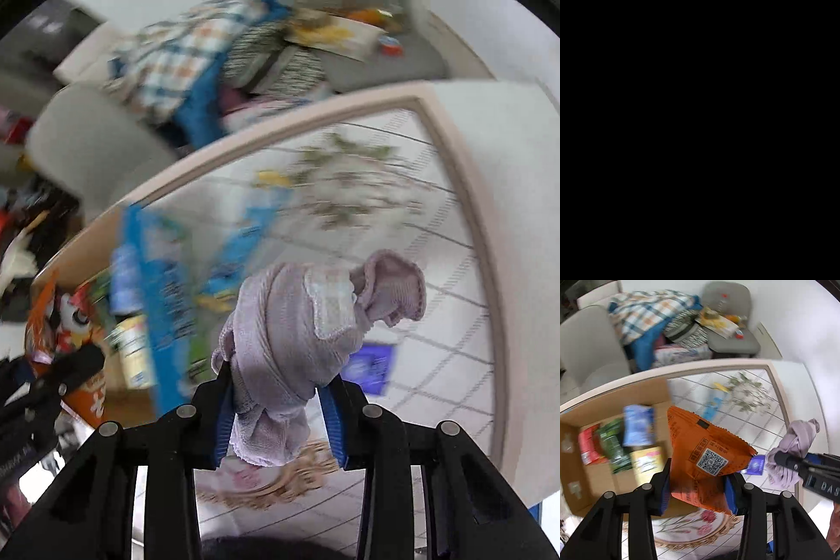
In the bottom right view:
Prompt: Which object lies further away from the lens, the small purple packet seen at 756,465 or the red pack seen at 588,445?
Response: small purple packet

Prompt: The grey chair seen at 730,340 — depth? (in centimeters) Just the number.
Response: 77

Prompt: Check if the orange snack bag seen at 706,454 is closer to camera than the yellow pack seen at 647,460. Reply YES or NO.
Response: YES

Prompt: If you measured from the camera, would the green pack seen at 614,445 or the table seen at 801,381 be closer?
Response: green pack

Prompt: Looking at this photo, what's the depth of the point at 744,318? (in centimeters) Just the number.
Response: 78

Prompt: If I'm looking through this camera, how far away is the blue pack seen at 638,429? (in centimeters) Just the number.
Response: 26

